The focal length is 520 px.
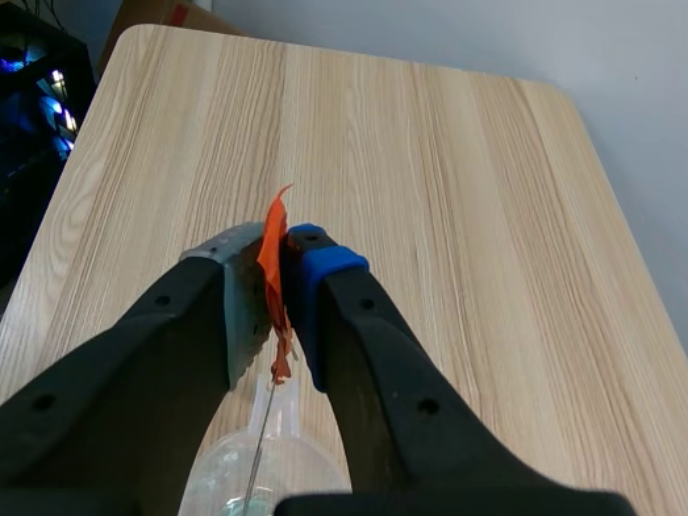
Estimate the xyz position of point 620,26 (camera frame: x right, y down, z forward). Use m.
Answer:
(0.337, -0.282, 0.617)

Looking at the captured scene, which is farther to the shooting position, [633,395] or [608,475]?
[633,395]

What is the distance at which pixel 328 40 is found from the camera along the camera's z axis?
0.887 m

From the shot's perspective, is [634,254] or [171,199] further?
[634,254]

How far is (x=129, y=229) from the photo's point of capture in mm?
461

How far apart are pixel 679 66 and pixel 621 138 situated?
115 mm

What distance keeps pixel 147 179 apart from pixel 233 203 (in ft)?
0.286

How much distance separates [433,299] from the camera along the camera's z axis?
0.480 metres

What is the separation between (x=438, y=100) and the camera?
0.644 meters

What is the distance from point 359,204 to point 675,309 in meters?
0.590

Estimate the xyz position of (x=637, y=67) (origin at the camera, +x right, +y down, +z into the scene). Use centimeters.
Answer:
(36.6, -23.8, 63.5)

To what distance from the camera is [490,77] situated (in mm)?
694

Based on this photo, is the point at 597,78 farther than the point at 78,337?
Yes

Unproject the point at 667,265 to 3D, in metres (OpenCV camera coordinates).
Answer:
(0.483, 0.010, 0.776)

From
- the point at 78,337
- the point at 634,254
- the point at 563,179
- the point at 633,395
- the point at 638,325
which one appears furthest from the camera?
the point at 563,179

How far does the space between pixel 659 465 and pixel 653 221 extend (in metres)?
0.429

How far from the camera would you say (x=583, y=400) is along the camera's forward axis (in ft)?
1.473

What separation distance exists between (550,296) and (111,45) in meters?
0.933

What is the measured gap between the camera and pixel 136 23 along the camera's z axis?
934mm

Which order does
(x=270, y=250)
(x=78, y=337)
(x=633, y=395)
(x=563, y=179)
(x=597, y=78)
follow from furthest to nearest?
(x=597, y=78) → (x=563, y=179) → (x=633, y=395) → (x=78, y=337) → (x=270, y=250)

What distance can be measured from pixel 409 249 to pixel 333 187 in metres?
0.102

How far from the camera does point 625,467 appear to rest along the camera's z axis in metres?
0.423

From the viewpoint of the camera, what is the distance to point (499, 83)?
689 millimetres
